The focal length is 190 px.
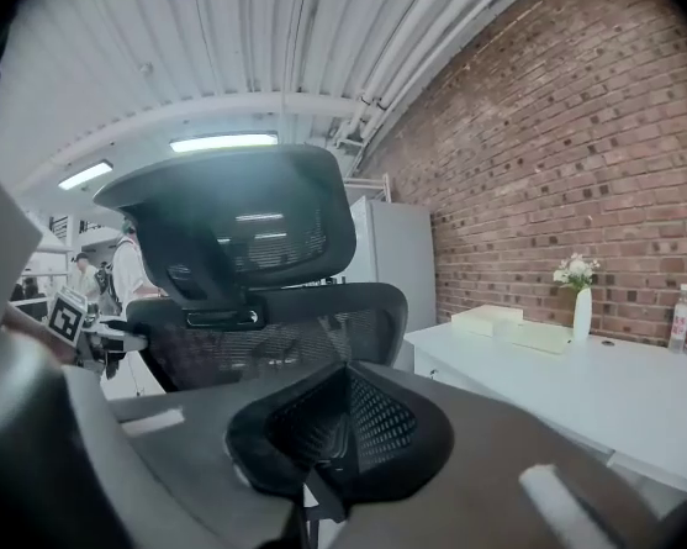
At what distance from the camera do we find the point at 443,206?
1238mm

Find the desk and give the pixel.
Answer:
(597, 395)

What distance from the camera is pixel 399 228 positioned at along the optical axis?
1215 mm

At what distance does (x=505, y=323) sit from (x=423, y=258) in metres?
0.70

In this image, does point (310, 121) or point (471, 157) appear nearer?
point (471, 157)

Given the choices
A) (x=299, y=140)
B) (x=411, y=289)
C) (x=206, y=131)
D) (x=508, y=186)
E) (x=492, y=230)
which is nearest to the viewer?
(x=508, y=186)

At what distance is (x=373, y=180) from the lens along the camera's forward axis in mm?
1769

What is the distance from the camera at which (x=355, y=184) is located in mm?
1746

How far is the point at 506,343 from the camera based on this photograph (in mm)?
583

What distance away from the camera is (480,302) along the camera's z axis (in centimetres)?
101.8

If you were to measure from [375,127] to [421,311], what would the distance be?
1.82 meters

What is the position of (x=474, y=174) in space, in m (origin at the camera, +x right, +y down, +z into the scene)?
(0.819, -0.626, 0.938)

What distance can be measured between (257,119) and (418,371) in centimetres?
287.2

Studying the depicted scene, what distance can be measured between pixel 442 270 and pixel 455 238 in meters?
0.28

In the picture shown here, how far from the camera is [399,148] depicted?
1629 mm

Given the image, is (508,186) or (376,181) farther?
(376,181)

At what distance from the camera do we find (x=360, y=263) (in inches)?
50.80

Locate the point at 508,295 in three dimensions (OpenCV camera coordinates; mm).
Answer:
(915, 121, 828)
